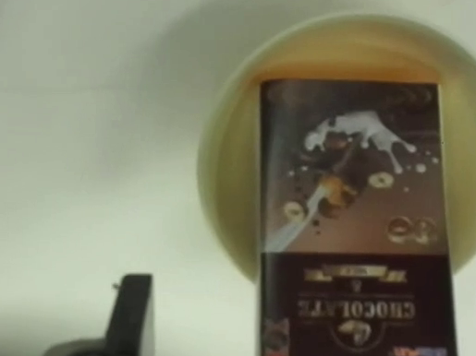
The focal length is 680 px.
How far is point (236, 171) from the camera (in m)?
0.181
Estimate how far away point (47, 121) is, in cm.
20.7
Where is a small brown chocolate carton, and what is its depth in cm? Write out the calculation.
Location: (358, 290)
Endpoints: (260, 221), (445, 221)
Size in pixels = 445 − 260 = 185 px
Real size ≈ 4.4 cm
Distance from the camera = focal length × real size ÷ size in pixels = 680 × 4.4 ÷ 185 = 16.2 cm
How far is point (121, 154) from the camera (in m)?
0.211
